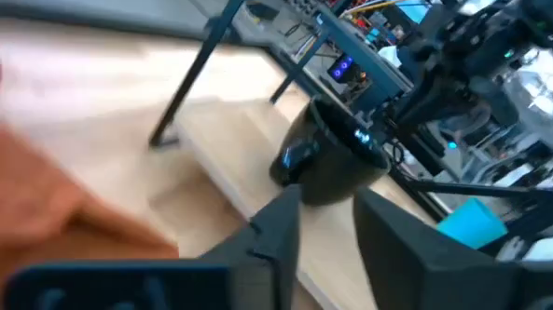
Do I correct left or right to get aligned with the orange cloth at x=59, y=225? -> Left
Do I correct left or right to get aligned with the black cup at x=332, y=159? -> Right
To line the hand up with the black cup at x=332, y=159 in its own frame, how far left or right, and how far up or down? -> 2.0 cm to the right and 5.8 cm down
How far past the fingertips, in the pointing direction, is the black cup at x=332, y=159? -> 17.4 cm
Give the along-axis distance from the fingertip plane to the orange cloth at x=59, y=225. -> 5.8 cm
